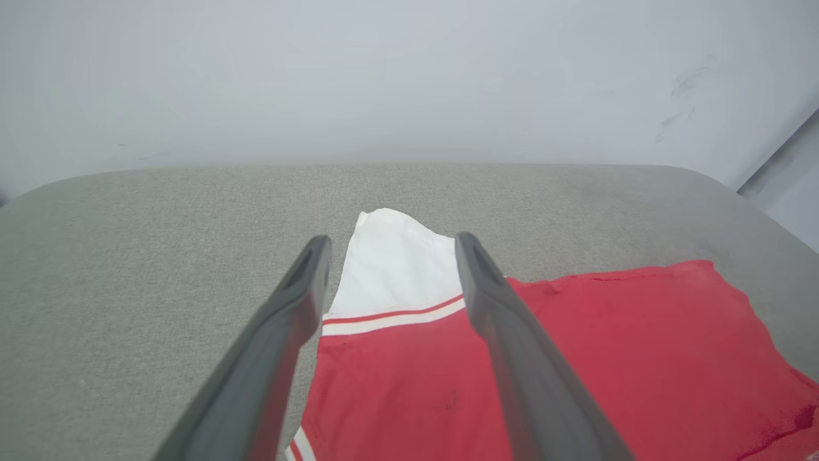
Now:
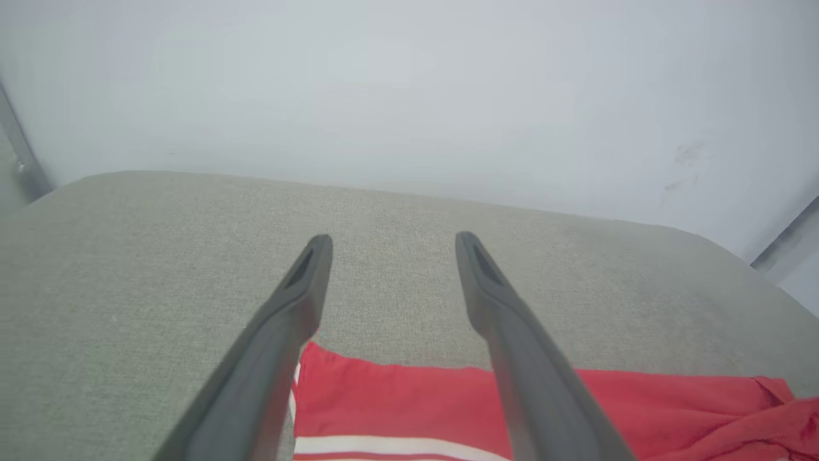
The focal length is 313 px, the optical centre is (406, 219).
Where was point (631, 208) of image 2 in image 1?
[625, 147]
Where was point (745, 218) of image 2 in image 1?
[737, 145]
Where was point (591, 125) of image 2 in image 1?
[585, 61]
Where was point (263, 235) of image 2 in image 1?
[236, 245]
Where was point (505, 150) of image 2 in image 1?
[493, 99]
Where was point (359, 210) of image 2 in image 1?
[341, 196]
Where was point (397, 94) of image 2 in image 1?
[366, 47]
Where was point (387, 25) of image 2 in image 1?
out of view
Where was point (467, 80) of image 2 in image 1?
[445, 22]
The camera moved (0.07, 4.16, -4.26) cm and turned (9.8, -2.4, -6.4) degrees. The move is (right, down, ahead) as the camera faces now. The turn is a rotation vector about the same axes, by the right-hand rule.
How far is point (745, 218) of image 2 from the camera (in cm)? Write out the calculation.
In image 1: (737, 145)
Lens distortion: too large to triangulate
Estimated depth ~ 84.0 cm
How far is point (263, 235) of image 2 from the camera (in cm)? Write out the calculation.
In image 1: (236, 245)
Lens distortion: small
Without the rotation = (236, 245) rotated by (-9.8, 2.4, 6.4) degrees = (244, 280)
Shift in y = 280 - 235 = 45 px
Pixels from centre = 280 - 219 = 61 px
Depth = (focal length * move down - pixels from centre * move ahead) / shift = (313 * 4.16 - 61 * (-4.26)) / 45 = (1302.08 - (-259.86)) / 45 = 1561.94 / 45 = 34.7 cm
